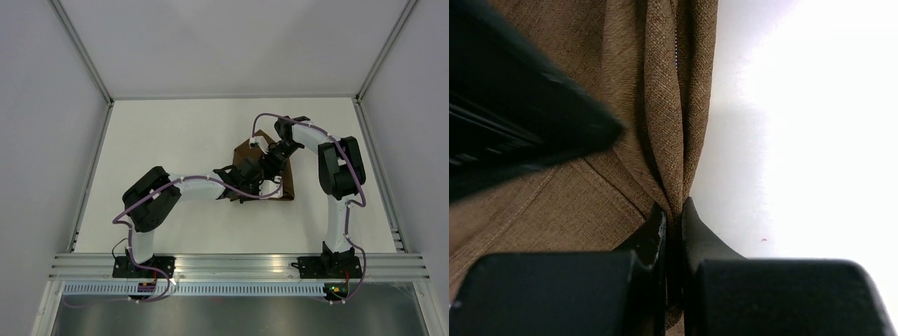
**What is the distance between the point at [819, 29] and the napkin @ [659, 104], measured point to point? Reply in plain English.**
A string stretched from the point at [819, 29] to the napkin @ [659, 104] would measure 3.2in.

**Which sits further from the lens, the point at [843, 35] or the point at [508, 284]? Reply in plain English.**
Of the point at [508, 284] and the point at [843, 35], the camera is farther from the point at [843, 35].

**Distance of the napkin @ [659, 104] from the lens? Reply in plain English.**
Seen from the camera, the napkin @ [659, 104] lies at a depth of 4.5in.

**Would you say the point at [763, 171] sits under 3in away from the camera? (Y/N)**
N

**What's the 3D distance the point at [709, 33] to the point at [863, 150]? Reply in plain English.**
The distance of the point at [709, 33] from the point at [863, 150] is about 3.6in.

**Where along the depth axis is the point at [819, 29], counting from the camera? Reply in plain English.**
The camera is separated from the point at [819, 29] by 4.8in.

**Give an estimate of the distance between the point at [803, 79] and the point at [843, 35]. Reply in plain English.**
The straight-line distance between the point at [803, 79] and the point at [843, 35] is 0.9in.

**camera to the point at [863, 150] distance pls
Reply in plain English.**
Along the camera's viewing axis, the point at [863, 150] is 5.1in out.

